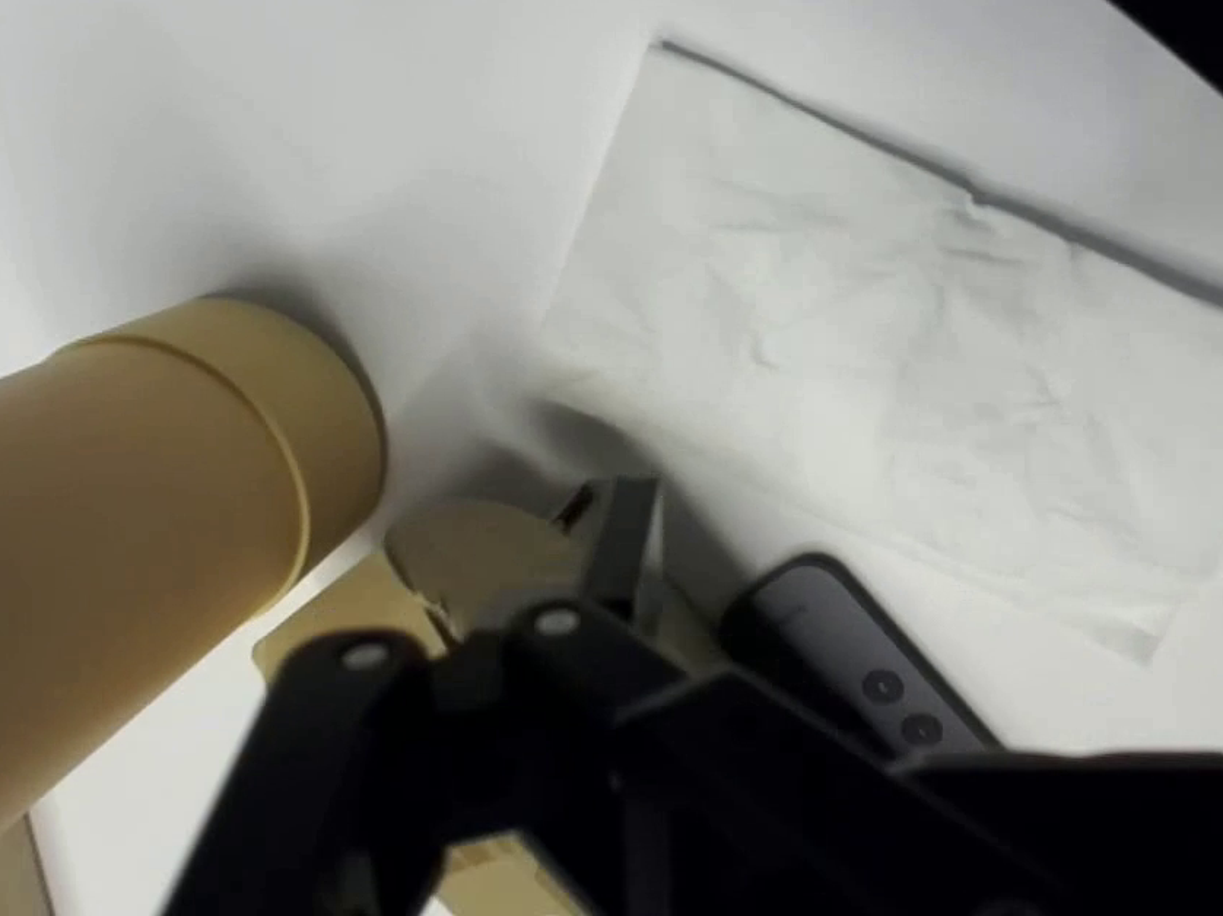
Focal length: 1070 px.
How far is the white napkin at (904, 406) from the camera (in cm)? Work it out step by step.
Physical size: about 10.5 cm
Edges: (848, 527), (996, 210)
Size in the image = sqrt((996 - 848)^2 + (527 - 210)^2) = 350 px
Distance from the camera = focal length * physical size / size in the image = 1070 * 10.5 / 350 = 32.1 cm
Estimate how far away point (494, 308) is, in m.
0.326
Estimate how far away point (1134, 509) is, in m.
0.306
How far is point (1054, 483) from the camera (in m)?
0.309
